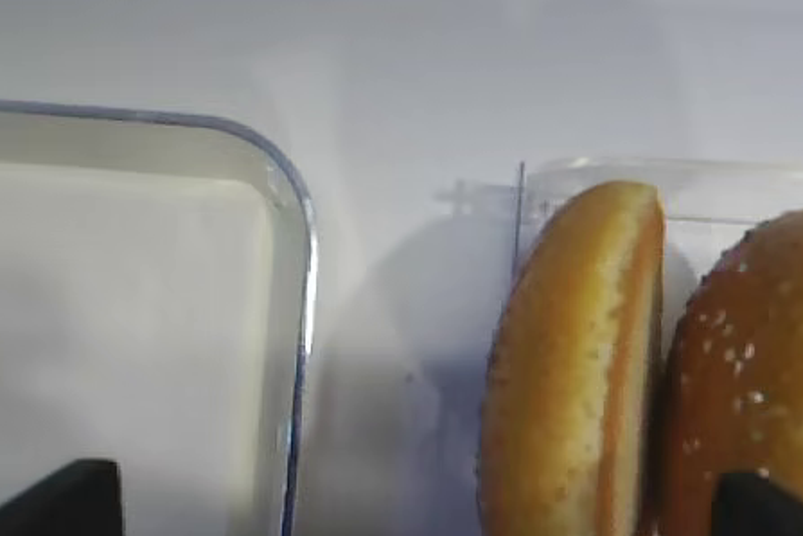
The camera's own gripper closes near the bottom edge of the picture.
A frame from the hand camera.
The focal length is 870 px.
left or right to line up w/ the seeded bun seen at (573, 362)?
=> right
How much distance separates the camera from the seeded bun seen at (573, 362) in centimeters? Digits only.
=> 13.9
Please tell me how far I should go up or down in the tool frame to center on the seeded bun seen at (573, 362). Measure in centimeters.
=> up by 1.3
